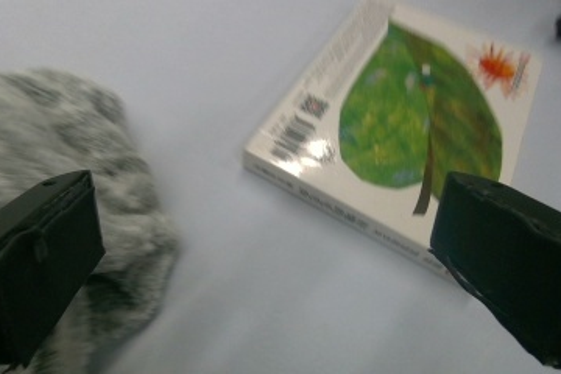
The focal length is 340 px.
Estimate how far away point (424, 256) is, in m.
0.165
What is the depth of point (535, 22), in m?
0.264
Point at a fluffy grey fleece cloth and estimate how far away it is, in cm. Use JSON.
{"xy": [69, 134], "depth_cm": 15.6}
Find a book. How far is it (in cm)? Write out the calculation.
Pixel: (401, 111)
Endpoints: (309, 66), (509, 177)
Apparent size = sqrt((509 - 309)**2 + (177 - 66)**2) = 229 px
Physical size ~ 12.9 cm
Depth = focal length * physical size / apparent size = 340 * 12.9 / 229 = 19.2 cm
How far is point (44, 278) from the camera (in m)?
0.064
